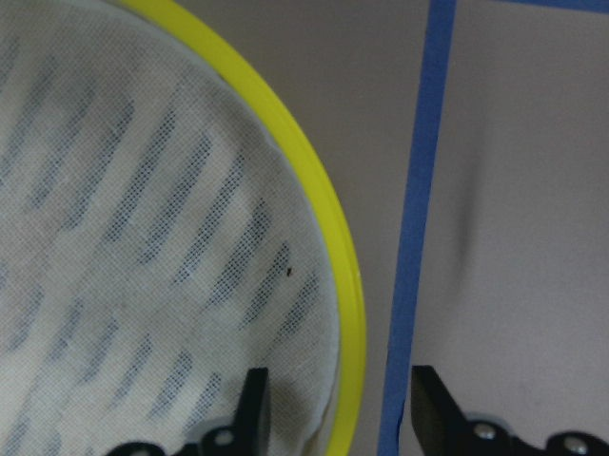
[INFO] d(the surface at column 46, row 20, the surface at column 71, row 262): 83 mm
[INFO] measured distance the surface at column 387, row 326 to the surface at column 364, row 209: 50 mm
[INFO] straight-line distance the surface at column 321, row 323 to the surface at column 280, row 179: 53 mm
[INFO] the surface at column 46, row 20 distance from viewpoint: 143 mm
[INFO] depth to the surface at column 280, row 179: 152 mm
[INFO] depth reading for the surface at column 387, row 326: 181 mm
[INFO] the surface at column 71, row 262 range from camera: 159 mm
